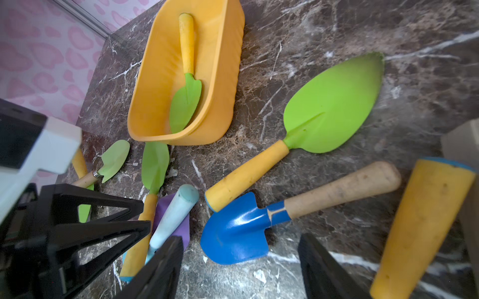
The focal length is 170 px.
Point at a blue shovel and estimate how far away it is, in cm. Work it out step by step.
Position in the image: (236, 230)
Edges: (204, 251), (380, 161)
Size in pixels = sqrt((380 - 204)^2 + (251 - 161)^2) = 198 px
Physical size ≈ 20.1 cm
Distance from the camera = focal length * physical size / size in pixels = 170 * 20.1 / 198 = 17.3 cm
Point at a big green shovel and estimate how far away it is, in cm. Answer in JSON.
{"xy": [334, 103], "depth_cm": 16.9}
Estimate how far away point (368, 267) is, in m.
0.134
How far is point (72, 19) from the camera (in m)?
0.584
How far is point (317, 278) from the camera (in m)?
0.077
